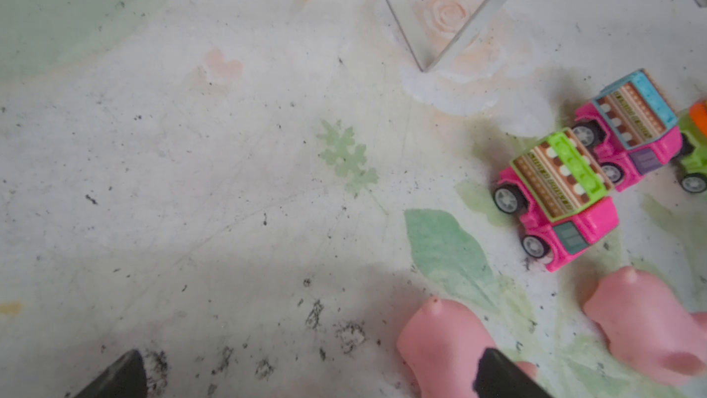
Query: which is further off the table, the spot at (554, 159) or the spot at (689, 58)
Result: the spot at (554, 159)
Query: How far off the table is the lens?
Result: 5.1 inches
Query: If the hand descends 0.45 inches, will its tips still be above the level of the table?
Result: yep
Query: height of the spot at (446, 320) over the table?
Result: 0.9 inches
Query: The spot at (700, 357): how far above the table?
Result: 1.0 inches
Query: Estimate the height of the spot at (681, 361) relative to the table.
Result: 0.9 inches
